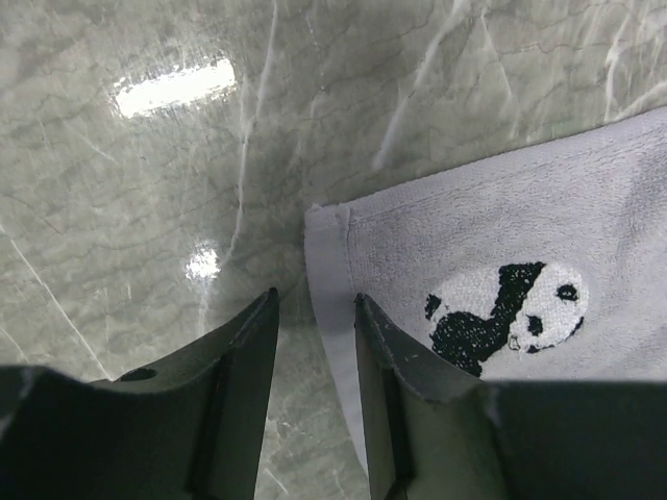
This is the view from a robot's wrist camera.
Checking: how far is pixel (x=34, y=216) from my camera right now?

Pixel (x=34, y=216) appears at a camera distance of 13.2 centimeters.

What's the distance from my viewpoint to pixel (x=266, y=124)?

From where the picture was taken, pixel (x=266, y=124) is about 12.9 centimeters away.

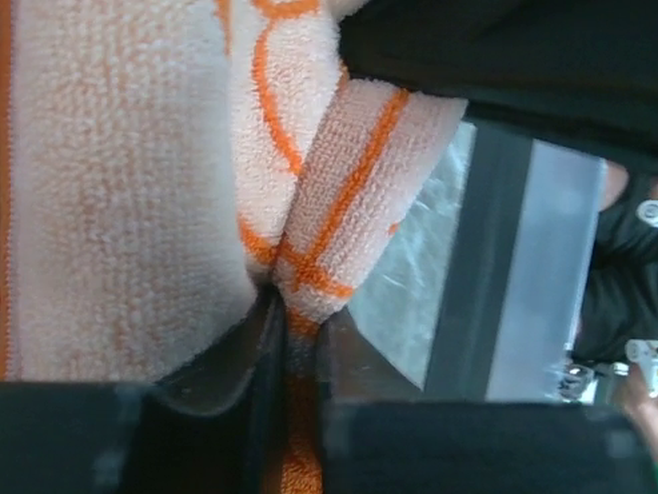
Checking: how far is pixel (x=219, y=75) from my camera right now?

Pixel (x=219, y=75) appears at a camera distance of 9.1 centimeters.

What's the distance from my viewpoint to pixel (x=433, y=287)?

From where the picture was taken, pixel (x=433, y=287) is about 30.0 centimeters away.

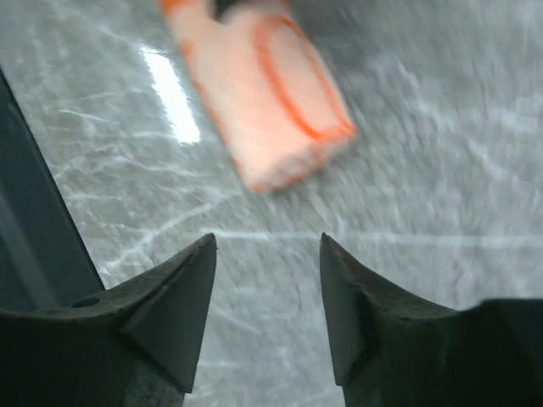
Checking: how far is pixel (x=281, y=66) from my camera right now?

Pixel (x=281, y=66) appears at a camera distance of 19.0 centimeters.

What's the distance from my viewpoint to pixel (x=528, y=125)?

From where the picture was taken, pixel (x=528, y=125) is about 27.0 centimeters away.

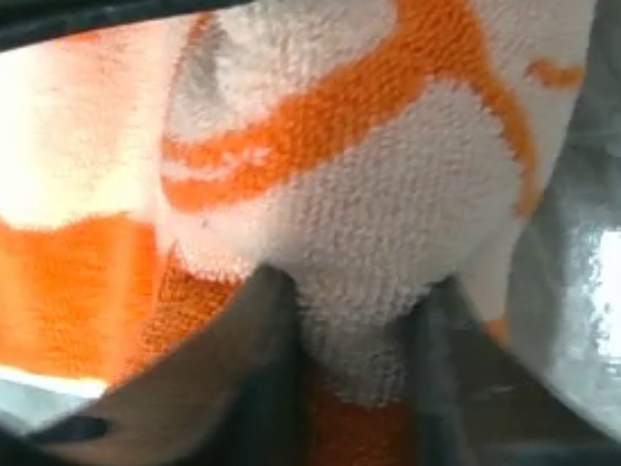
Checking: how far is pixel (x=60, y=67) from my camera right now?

Pixel (x=60, y=67) appears at a camera distance of 19.7 centimeters.

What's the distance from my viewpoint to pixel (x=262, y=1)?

From where the picture was taken, pixel (x=262, y=1) is about 12.0 centimeters away.

